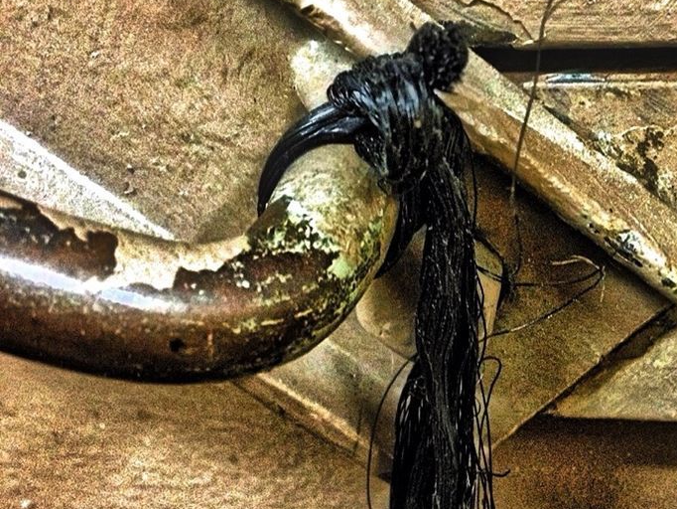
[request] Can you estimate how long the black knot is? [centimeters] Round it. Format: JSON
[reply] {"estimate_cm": 5}
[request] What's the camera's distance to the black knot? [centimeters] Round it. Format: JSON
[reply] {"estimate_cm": 30}
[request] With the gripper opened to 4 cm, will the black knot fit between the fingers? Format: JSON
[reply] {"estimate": true}
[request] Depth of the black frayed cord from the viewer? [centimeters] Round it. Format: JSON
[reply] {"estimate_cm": 33}
